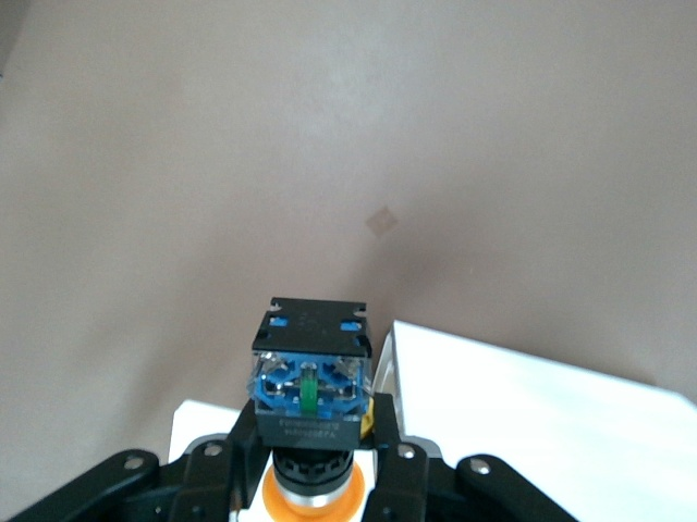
the spot at pixel (57, 356) depth (from camera)	53 centimetres
less depth (the spot at pixel (34, 381) vs the spot at pixel (352, 467))	The spot at pixel (352, 467)
additional distance the spot at pixel (377, 383) beyond the spot at pixel (503, 381)	7 centimetres
depth reading for the spot at pixel (681, 462)	36 centimetres
camera range to the spot at pixel (597, 358)	50 centimetres
